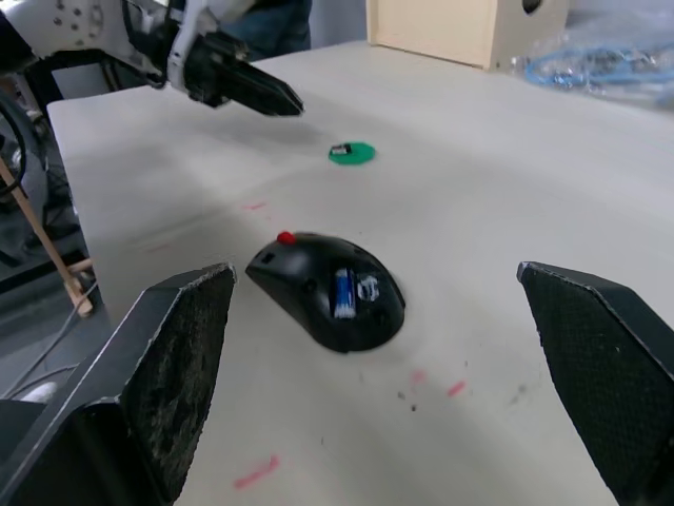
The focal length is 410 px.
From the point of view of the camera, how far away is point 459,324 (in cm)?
23.4

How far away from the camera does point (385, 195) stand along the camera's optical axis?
354 mm

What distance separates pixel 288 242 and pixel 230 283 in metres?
0.160

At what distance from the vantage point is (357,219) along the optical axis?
32.6 cm

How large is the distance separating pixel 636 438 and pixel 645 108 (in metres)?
0.544

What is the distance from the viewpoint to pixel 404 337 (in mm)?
231

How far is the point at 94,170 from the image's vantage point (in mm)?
444

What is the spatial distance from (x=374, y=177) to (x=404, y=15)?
0.532 meters

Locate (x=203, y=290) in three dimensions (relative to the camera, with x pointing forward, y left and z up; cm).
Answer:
(8.2, 2.7, -0.8)

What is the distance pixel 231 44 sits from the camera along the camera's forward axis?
1.206ft

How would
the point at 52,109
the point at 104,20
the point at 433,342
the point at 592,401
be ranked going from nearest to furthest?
the point at 592,401, the point at 433,342, the point at 104,20, the point at 52,109

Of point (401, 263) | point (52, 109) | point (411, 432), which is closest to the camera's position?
point (411, 432)

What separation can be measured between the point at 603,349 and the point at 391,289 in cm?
16.6

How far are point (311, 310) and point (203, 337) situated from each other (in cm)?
14.8

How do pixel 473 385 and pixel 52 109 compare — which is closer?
pixel 473 385

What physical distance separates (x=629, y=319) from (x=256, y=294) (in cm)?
22.7

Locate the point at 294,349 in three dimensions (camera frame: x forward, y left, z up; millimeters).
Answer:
(231, 24, -55)

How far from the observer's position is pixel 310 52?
0.857m

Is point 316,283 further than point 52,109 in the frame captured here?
No

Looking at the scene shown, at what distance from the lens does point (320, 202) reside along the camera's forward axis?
0.352m

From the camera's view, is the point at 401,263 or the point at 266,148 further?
the point at 266,148

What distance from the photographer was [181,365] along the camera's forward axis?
0.232 ft

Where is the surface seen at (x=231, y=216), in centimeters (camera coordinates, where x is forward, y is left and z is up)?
(34.5, 8.9, 2.9)
